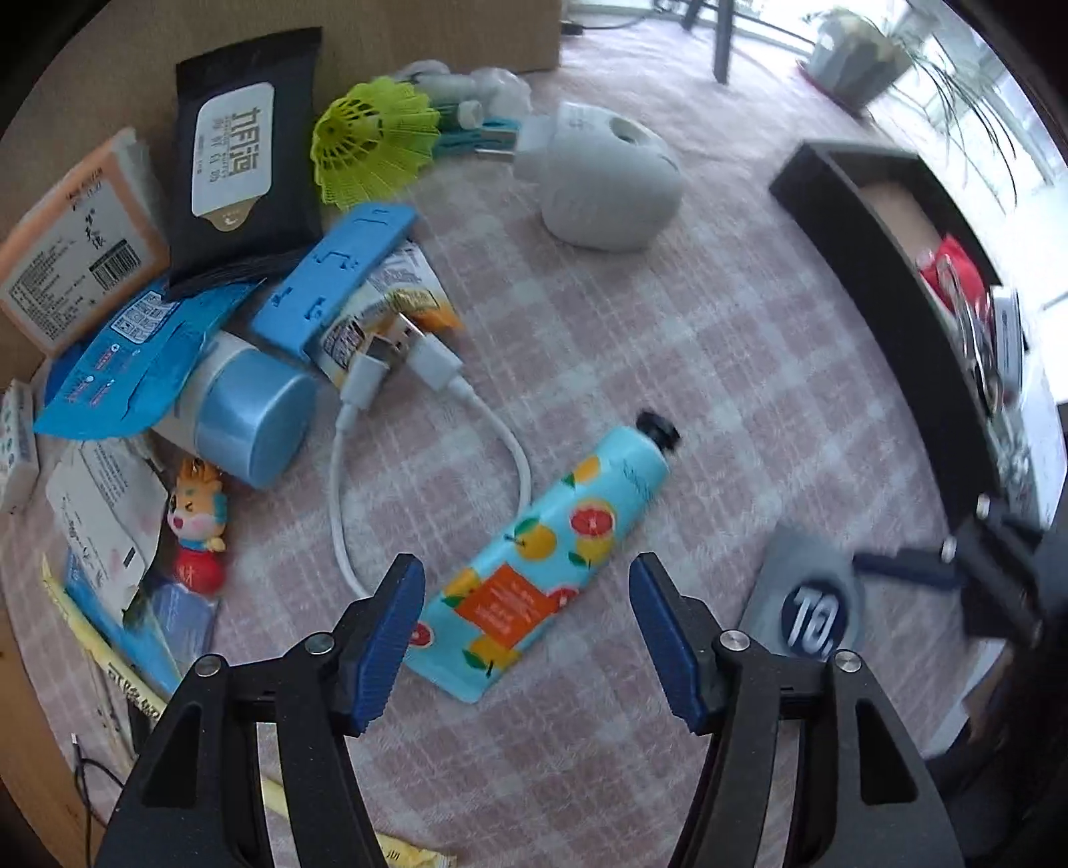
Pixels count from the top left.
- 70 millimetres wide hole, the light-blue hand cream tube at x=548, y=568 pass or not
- yes
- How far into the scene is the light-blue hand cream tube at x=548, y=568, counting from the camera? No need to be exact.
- The light-blue hand cream tube at x=548, y=568 lies at roughly 5 inches from the camera.
